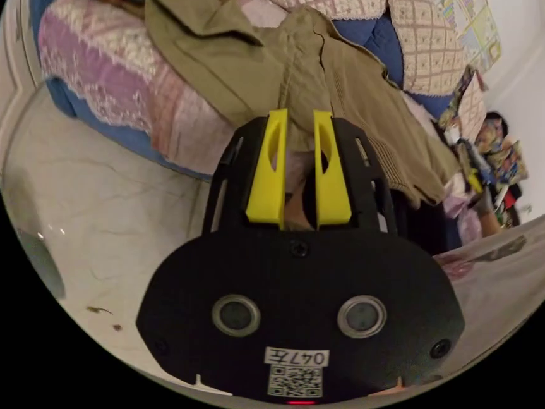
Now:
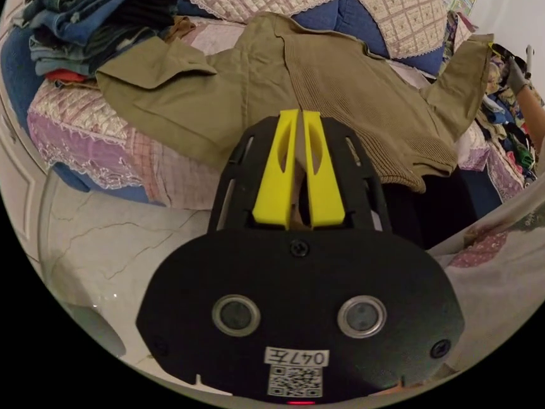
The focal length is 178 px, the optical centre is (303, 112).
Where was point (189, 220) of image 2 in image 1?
[171, 181]
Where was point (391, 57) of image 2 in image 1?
[404, 88]
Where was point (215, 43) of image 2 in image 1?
[261, 17]
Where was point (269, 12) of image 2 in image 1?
[314, 8]
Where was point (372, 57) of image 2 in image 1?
[389, 83]
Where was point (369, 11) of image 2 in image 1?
[400, 40]
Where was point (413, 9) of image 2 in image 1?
[438, 53]
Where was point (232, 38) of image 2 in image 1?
[276, 20]
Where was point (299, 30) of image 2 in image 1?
[334, 35]
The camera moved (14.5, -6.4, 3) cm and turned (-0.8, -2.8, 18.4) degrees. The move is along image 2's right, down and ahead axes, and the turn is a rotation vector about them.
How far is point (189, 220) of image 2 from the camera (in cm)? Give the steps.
Same point in image 1: (171, 181)
Lens distortion: too large to triangulate
Estimated depth ≈ 106.3 cm
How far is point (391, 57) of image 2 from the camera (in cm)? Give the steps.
Same point in image 1: (404, 88)
Lens distortion: too large to triangulate
Estimated depth ≈ 186.1 cm
